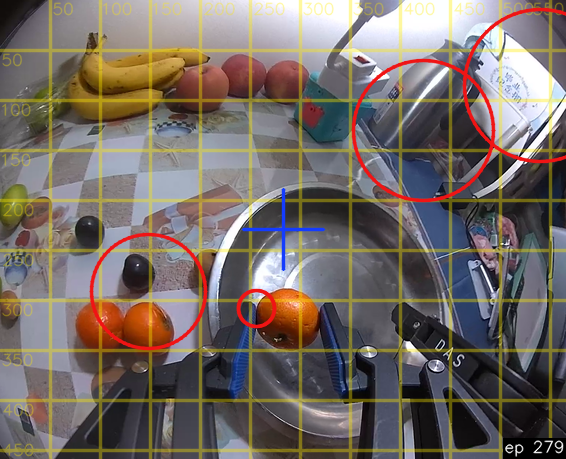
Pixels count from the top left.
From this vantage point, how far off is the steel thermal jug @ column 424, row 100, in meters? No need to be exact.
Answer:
0.31
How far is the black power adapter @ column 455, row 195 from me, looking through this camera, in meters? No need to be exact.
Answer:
0.34
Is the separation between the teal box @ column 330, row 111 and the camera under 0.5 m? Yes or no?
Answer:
Yes
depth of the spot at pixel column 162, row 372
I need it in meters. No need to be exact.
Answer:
0.06
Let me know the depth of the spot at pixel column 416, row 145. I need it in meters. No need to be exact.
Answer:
0.38
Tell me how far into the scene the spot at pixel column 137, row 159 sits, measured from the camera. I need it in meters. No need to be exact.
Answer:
0.20
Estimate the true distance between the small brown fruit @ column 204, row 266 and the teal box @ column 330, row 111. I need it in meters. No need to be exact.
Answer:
0.25
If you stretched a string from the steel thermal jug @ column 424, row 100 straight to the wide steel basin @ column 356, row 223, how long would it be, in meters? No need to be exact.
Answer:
0.29
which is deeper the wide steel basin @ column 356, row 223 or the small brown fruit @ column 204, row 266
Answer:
wide steel basin
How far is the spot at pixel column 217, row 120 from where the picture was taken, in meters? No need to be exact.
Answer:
0.27
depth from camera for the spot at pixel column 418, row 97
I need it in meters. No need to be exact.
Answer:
0.31
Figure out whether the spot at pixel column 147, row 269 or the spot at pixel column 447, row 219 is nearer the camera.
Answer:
spot at pixel column 147, row 269
